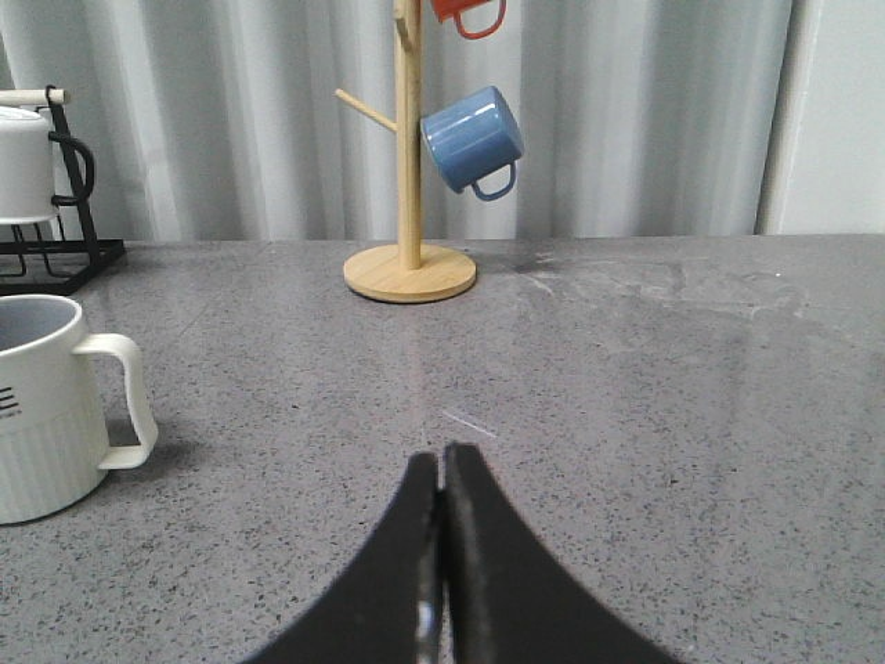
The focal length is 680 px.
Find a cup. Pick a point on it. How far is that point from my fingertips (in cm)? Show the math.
Where the fingertips would meet: at (455, 503), depth ≈ 11.7 cm
Cup: at (57, 453), depth ≈ 34.3 cm
Forward = object depth − fingertip depth = 34.3 − 11.7 = 22.6 cm
Right of the fingertips ≈ -19.3 cm
Down from the fingertips ≈ 3.6 cm
Total distance = √(forward² + right² + down²) = √(22.6² + (-19.3)² + 3.6²) = 29.9 cm
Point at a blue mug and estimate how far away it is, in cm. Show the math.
Pixel: (474, 139)
Edge pixels: (439, 168), (518, 130)
Span in the image = √((518 − 439)² + (168 − 130)²) = 88 px
Actual span ≈ 7.5 cm
Distance = focal length × actual span / span in the image = 680 × 7.5 / 88 = 58.0 cm
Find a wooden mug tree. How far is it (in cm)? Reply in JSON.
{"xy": [410, 270], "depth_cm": 63.6}
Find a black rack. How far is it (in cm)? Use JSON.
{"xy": [35, 266], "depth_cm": 69.4}
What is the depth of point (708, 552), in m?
0.32
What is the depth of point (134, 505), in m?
0.36
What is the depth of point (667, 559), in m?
0.32
